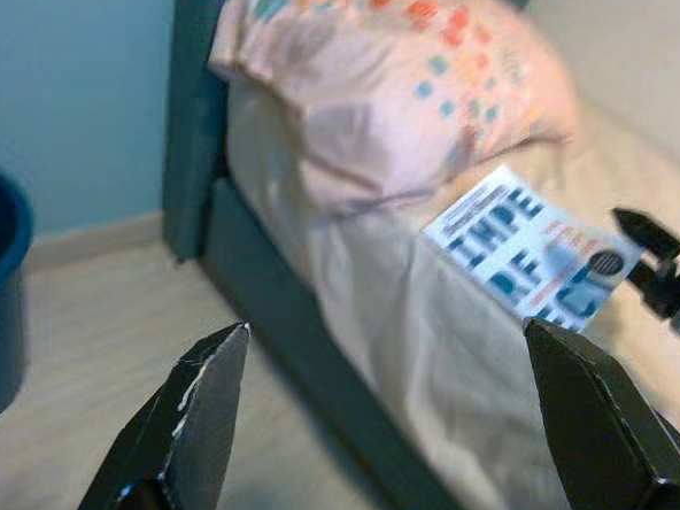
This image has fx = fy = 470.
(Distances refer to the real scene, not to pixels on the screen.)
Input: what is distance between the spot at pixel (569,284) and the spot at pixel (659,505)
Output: 452 mm
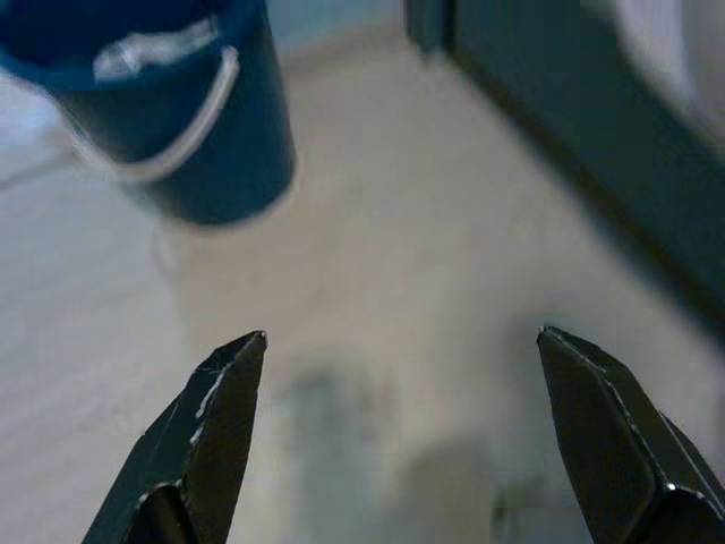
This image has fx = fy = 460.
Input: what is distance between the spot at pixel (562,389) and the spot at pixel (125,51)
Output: 672 mm
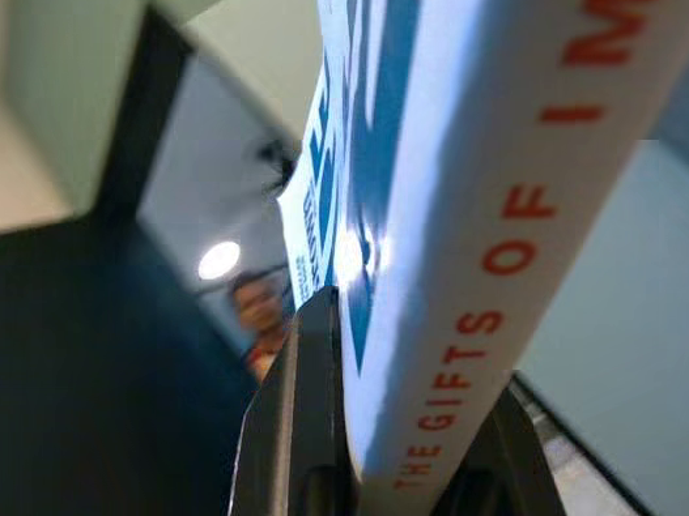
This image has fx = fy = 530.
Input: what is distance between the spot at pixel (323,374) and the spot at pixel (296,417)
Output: 8 mm
